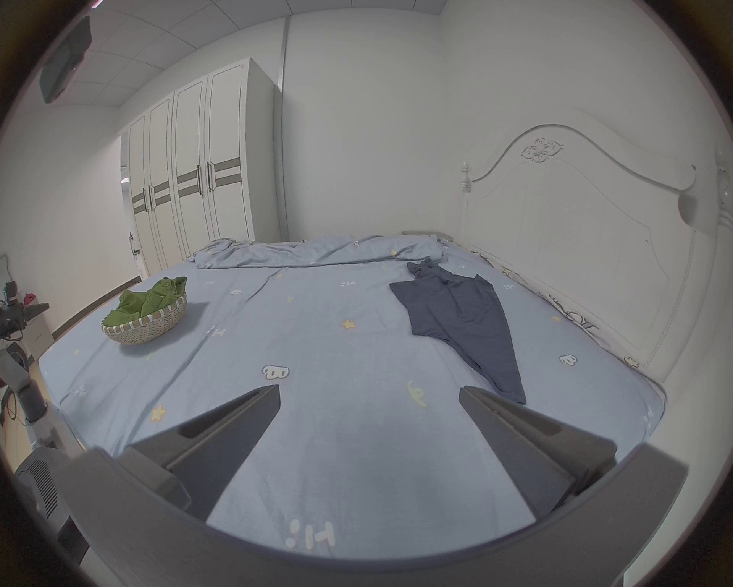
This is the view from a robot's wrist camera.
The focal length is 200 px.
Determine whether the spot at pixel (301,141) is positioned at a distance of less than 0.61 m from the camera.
No
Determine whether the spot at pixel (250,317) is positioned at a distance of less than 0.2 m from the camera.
No
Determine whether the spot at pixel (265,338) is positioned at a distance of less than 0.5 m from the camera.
Yes
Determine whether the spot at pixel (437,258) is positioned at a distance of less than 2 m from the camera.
Yes
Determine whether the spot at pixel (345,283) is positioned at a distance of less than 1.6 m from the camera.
Yes
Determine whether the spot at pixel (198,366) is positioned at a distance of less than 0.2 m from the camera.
No
